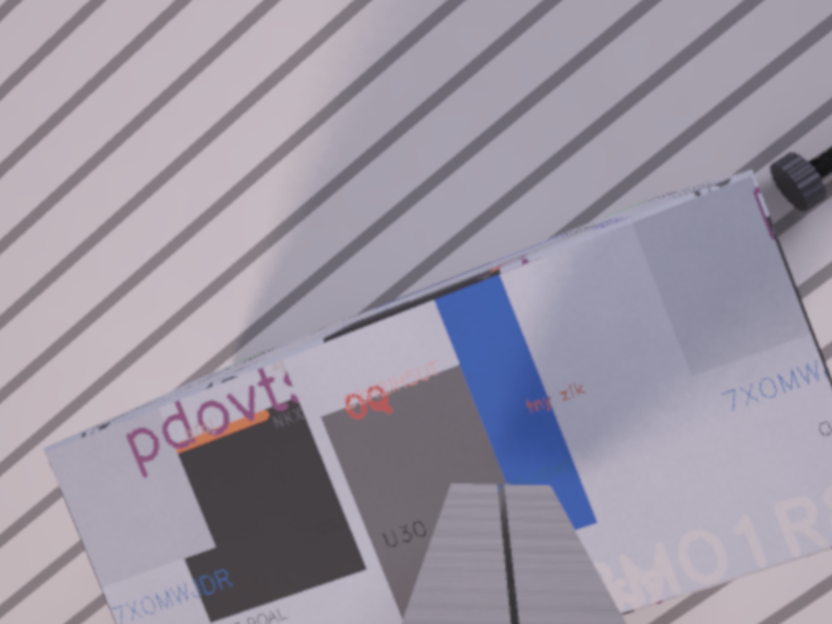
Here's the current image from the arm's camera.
hand lateral shift for the bolt at <808, 175>: right 0.079 m
distance from fingertips to the box at <476, 382>: 0.021 m
jaw tip to the surface at <355, 309> distance: 0.109 m
